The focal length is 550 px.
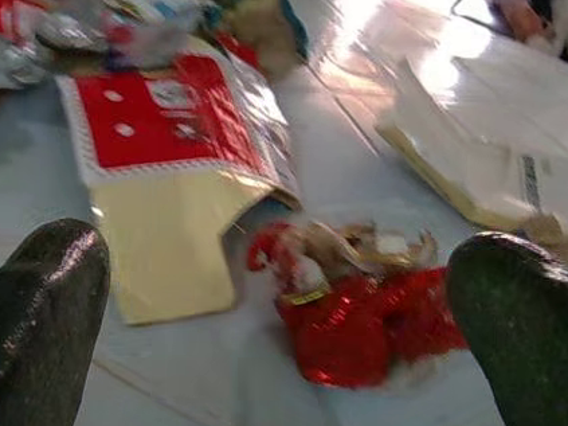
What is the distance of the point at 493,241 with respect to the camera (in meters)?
0.098

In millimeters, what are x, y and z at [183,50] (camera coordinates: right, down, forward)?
(-50, -80, 262)

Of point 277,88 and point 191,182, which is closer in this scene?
point 191,182

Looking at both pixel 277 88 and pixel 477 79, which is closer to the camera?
pixel 277 88

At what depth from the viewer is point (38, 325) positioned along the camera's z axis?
0.067 m

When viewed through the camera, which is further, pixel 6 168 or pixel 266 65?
pixel 266 65

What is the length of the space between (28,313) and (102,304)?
0.106 ft

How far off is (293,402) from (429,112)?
237mm

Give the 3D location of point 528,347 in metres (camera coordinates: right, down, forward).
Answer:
(0.035, 0.019, 0.081)

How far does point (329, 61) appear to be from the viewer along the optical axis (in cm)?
43.4

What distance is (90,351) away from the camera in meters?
0.092

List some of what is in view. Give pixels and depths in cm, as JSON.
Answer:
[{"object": "red wrapper", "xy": [364, 321], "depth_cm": 16.9}]

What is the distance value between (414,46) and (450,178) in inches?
11.94

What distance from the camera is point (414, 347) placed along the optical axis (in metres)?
0.175

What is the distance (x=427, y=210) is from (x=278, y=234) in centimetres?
13.9

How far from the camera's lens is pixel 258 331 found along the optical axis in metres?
0.191

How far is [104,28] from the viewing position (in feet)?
0.727

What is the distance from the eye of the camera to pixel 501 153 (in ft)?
1.226
